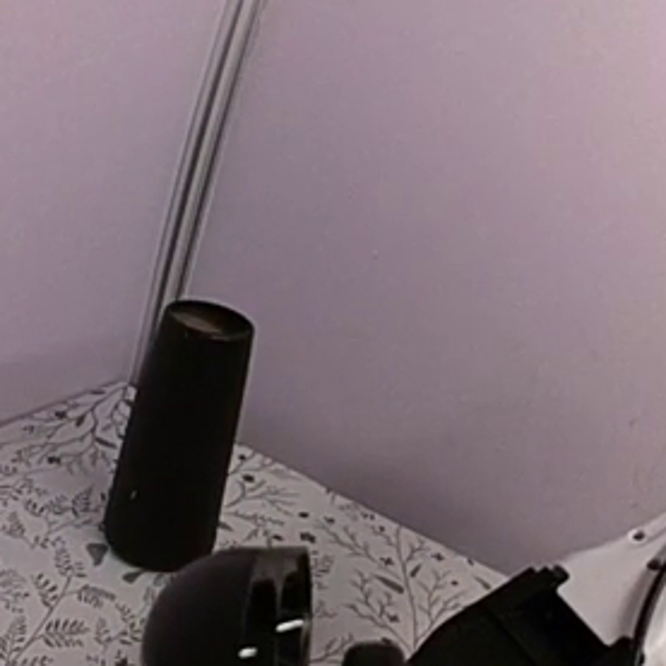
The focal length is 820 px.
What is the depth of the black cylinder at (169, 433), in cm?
64.2
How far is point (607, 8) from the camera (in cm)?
70.5
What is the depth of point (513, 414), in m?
0.82
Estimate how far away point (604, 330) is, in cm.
77.1
